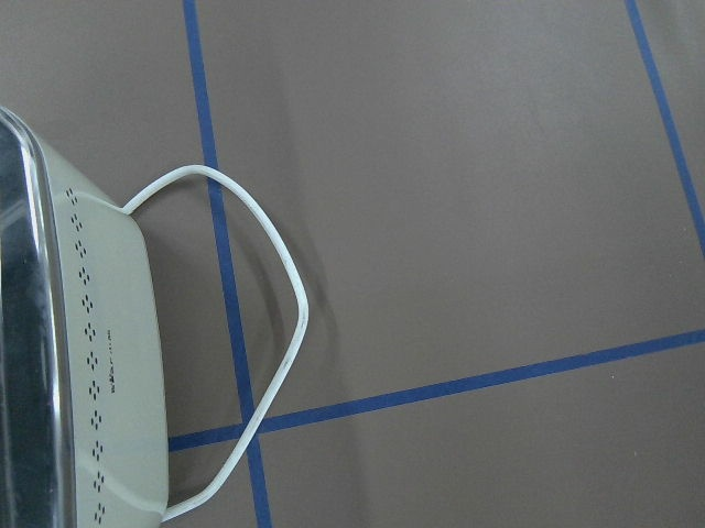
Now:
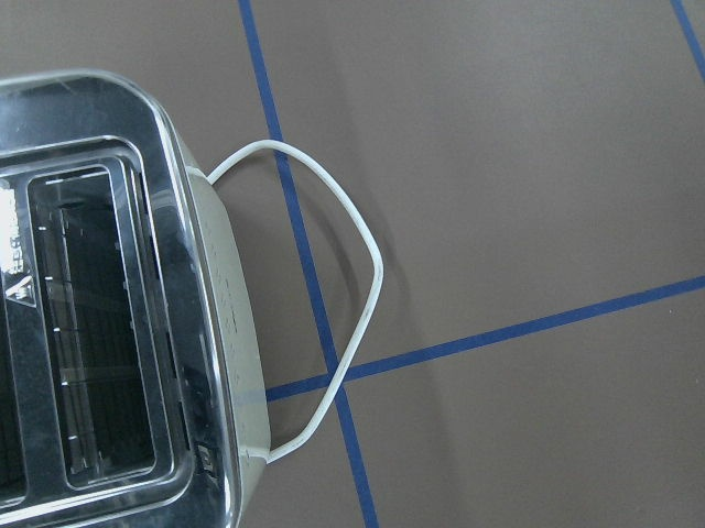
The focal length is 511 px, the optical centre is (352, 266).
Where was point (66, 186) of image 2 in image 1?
out of view
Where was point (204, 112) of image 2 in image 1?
[133, 130]
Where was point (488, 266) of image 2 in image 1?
[424, 317]
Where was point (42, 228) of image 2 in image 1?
out of view
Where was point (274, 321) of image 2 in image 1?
[189, 363]
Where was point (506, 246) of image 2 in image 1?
[445, 297]
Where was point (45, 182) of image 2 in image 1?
out of view
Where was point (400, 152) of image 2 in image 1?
[341, 188]
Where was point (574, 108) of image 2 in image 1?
[529, 153]
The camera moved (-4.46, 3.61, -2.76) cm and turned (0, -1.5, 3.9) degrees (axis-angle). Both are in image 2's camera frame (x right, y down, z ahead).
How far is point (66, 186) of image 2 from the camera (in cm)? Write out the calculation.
Same point in image 1: out of view, so can't triangulate
Depth by eye ~ 25.7 cm
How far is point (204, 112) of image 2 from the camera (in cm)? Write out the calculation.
Same point in image 1: (133, 130)
Lens distortion: small
Corrected for the turn = (133, 130) rotated by (0, 1.5, -3.9) degrees = (140, 146)
Disparity in x = 140 - 204 = -64 px
Pixels from centre = 140 - 352 = -212 px
Depth = (focal length * move right - pixels from centre * move ahead) / disparity = (511 * (-4.46) - (-212) * (-2.76)) / (-64) = (-2279.06 - 585.12) / (-64) = -2864.18 / (-64) = 44.8 cm
